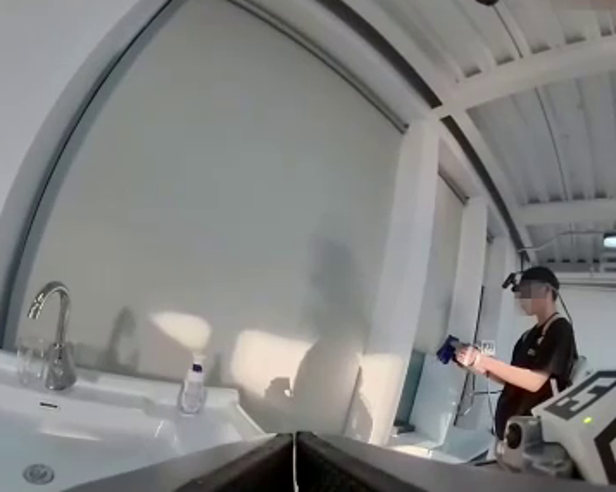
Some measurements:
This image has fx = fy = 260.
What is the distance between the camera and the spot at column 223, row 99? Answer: 97.4 cm.
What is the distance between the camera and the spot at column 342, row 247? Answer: 123.9 cm.
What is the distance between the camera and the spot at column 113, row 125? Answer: 72.2 cm.
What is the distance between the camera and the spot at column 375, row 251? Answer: 138.5 cm.
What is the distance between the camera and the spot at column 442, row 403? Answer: 162.0 cm.
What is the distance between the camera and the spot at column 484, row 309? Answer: 229.5 cm.
